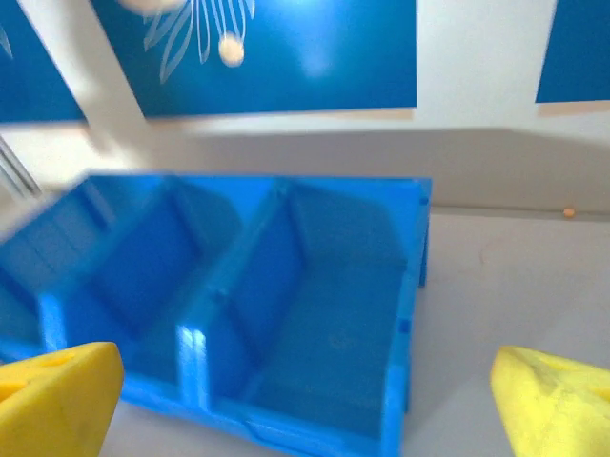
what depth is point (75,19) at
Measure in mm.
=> Point (75,19) sits about 514 mm away.
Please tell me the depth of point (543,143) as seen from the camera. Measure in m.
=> Point (543,143) sits about 0.426 m away.
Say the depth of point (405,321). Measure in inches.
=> Around 9.5 in.
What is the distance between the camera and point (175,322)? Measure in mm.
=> 422 mm.
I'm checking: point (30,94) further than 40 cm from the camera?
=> yes
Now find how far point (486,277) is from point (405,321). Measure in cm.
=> I'd say 19.7 cm.
